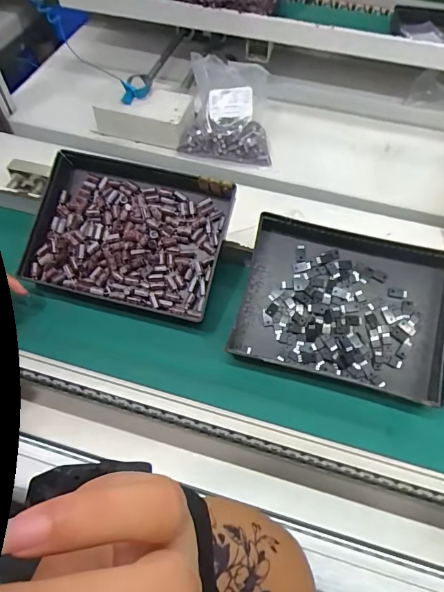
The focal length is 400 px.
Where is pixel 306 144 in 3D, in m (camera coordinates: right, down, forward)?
(0.182, -0.326, 0.870)

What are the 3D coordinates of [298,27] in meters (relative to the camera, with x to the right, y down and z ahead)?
(0.155, -0.545, 0.820)

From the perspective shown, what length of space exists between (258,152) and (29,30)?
0.97m

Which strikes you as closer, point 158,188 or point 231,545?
point 231,545

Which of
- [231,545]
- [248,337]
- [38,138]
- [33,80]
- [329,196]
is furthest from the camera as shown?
[33,80]

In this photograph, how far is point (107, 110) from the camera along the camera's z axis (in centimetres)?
82.7

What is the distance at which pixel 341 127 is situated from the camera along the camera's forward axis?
88.3cm

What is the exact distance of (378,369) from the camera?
0.44m

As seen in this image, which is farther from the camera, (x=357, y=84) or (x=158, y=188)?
(x=357, y=84)

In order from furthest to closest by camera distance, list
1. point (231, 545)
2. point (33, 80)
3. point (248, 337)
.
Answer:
point (33, 80) > point (248, 337) > point (231, 545)

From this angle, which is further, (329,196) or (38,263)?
(329,196)

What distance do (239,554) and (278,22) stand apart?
935 mm

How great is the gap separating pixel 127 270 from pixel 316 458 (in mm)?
293

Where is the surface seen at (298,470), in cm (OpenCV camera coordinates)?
(9.5, 21.8, 50.6)

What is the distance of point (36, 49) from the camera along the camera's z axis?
4.268 feet

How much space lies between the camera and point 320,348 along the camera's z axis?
0.45 meters

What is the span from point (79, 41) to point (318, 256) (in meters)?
1.13

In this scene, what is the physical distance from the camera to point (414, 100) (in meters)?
0.95

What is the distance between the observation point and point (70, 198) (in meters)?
0.51

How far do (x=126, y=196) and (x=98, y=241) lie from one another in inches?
2.60

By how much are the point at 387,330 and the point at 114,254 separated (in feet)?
1.07

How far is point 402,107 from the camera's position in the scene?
0.96m

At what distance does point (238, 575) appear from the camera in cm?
21.8
